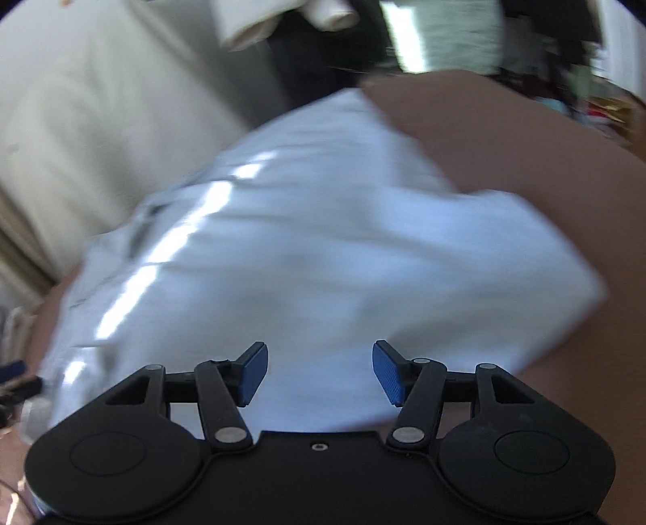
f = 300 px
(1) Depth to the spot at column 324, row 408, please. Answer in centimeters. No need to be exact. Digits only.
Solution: 17
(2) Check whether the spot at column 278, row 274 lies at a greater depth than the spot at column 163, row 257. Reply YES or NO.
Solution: NO.
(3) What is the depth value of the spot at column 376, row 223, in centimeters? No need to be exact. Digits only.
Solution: 24
